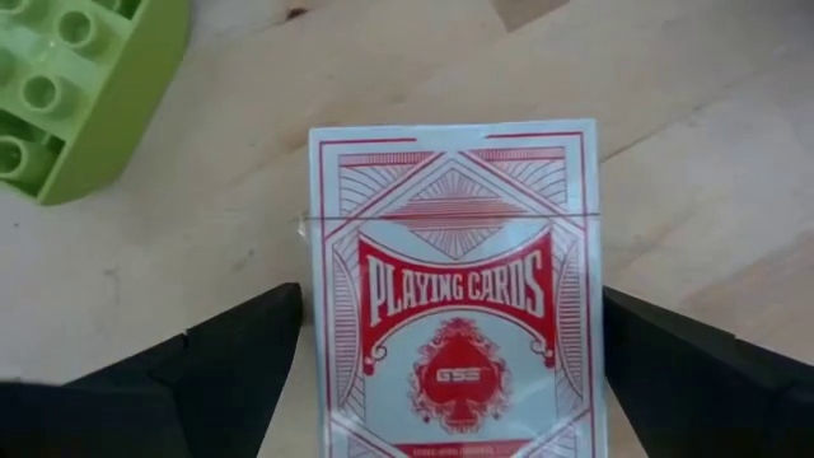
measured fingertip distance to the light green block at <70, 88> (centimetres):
10.1
